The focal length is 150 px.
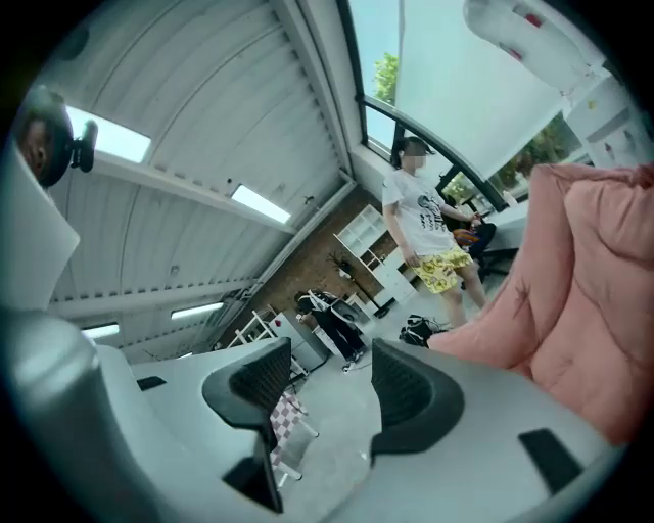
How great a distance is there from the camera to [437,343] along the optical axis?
525 mm

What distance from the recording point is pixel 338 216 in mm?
4044

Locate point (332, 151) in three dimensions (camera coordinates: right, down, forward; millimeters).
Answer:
(60, -2335, 2845)

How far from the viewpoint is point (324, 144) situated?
253.7cm

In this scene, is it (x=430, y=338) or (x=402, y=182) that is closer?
(x=430, y=338)

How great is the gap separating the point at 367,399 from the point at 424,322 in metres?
1.100

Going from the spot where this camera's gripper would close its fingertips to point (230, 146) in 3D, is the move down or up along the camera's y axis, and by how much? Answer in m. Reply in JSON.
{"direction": "up", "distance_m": 1.509}

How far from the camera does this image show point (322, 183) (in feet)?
11.568

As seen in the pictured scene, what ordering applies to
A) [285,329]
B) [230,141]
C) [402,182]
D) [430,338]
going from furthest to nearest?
[285,329] > [230,141] > [402,182] > [430,338]

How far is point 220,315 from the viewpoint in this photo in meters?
4.219

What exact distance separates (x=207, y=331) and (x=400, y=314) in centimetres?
612.1

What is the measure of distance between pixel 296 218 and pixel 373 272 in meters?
2.385

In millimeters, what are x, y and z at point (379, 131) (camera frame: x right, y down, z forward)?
(861, -2276, 2133)

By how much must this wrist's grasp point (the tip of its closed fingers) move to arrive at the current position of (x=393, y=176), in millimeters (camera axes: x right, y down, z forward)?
(451, -653, 840)

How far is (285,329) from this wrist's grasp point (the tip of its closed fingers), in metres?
4.102

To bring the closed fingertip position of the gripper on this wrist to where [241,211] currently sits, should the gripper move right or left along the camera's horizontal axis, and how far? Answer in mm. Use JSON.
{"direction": "left", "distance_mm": 1388}

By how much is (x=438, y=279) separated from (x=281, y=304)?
14.161 ft

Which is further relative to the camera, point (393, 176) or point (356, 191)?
point (356, 191)

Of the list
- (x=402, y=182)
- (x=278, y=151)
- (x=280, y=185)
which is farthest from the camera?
(x=280, y=185)

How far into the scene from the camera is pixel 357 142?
2583 millimetres

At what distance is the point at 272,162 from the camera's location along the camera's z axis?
2138mm

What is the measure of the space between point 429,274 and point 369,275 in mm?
2952

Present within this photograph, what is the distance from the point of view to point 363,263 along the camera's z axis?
364.1 centimetres

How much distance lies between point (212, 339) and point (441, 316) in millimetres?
6882

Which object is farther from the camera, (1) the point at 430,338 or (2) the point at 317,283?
(2) the point at 317,283

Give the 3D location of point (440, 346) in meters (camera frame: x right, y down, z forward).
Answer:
(0.450, 0.340, 0.503)

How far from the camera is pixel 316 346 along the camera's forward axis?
3.737 m
